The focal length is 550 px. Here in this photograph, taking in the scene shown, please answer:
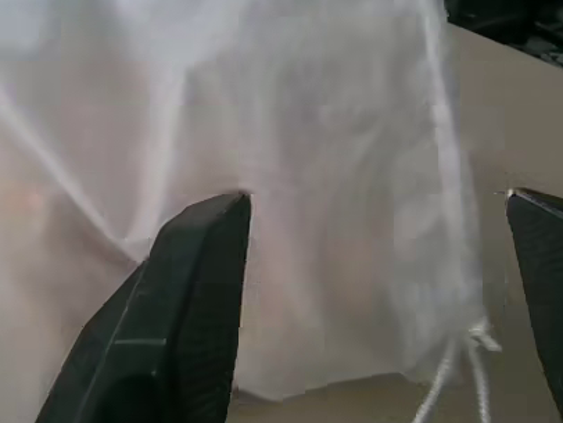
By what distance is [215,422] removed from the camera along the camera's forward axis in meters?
0.076

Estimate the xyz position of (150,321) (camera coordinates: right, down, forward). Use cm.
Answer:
(-1.5, 1.3, 6.5)

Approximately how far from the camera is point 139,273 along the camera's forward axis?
0.073 metres

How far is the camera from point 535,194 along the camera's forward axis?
0.095 m

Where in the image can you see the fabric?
(298, 143)

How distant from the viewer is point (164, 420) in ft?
0.207

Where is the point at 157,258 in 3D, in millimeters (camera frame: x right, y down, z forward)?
(-16, 6, 75)

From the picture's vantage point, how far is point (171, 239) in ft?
0.257

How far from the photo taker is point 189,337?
6.7 centimetres

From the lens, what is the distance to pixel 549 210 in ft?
0.282

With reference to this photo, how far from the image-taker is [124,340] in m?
0.064
